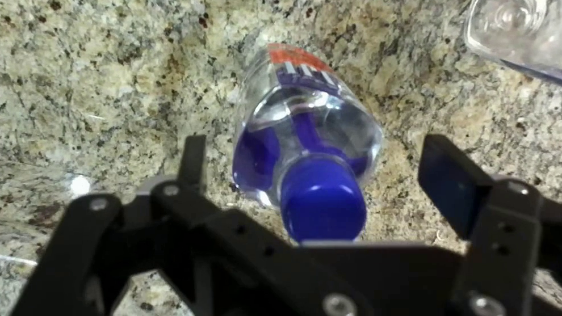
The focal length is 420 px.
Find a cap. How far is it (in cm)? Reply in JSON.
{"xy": [321, 201], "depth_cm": 14.2}
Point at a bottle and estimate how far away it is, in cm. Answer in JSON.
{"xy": [308, 137], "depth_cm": 16.0}
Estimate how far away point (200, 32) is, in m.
0.303
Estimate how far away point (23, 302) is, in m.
0.078
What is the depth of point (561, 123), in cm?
32.0
